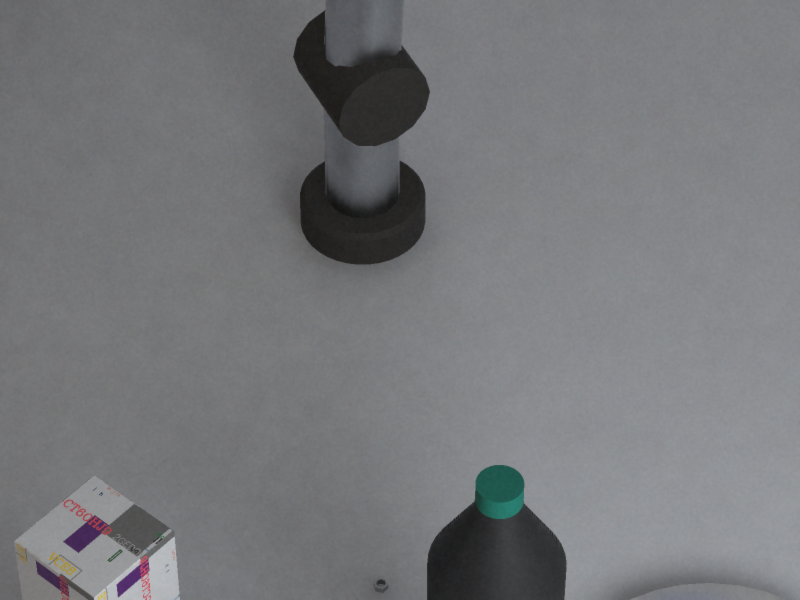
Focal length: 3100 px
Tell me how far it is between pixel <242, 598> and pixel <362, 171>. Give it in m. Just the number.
0.37
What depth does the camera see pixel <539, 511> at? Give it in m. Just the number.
2.28
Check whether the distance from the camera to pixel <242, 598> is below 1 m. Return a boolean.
false
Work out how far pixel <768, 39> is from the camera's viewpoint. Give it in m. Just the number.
2.64
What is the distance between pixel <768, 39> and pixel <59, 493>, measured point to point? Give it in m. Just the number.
0.75
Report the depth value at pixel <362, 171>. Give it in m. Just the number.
2.40
